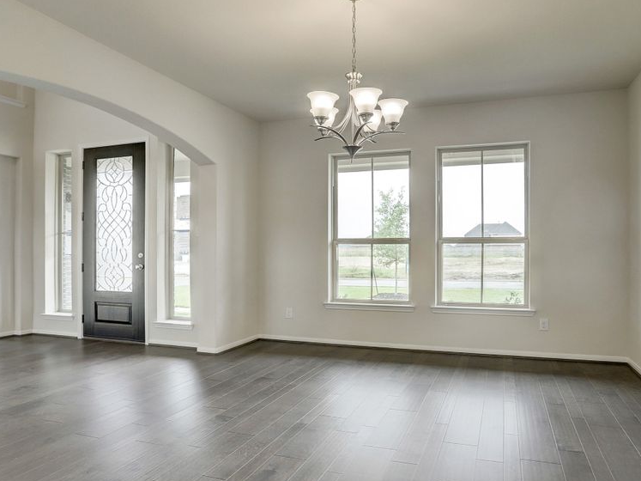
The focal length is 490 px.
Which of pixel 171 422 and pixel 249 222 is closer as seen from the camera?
pixel 171 422

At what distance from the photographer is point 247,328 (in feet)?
20.0

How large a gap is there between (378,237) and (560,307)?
2087 millimetres

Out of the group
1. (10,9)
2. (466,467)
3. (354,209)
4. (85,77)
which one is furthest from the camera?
(354,209)

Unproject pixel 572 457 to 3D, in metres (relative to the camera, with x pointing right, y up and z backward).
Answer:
(1.42, -1.22, -2.78)

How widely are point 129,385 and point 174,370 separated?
1.81 feet

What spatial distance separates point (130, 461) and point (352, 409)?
156cm

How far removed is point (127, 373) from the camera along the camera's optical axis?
15.2 ft

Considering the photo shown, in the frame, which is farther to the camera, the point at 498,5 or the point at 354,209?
the point at 354,209

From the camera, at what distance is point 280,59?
4.26 metres

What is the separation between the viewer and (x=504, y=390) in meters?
4.06

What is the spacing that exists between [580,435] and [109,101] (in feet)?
13.8

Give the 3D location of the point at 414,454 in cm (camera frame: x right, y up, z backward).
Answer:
(54, -122, -281)

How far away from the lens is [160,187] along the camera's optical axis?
5985 mm

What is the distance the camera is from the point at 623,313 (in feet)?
16.2

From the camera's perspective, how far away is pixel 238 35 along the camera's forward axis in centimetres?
379

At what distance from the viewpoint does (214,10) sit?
11.1 ft

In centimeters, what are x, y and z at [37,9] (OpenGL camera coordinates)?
(-192, 156, -335)

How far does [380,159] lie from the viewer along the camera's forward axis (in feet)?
19.4

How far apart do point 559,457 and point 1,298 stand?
21.8 ft

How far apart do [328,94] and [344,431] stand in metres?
2.22

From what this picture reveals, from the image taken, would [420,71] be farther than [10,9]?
Yes

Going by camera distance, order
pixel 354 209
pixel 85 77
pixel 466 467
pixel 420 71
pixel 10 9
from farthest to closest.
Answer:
pixel 354 209 → pixel 420 71 → pixel 85 77 → pixel 10 9 → pixel 466 467
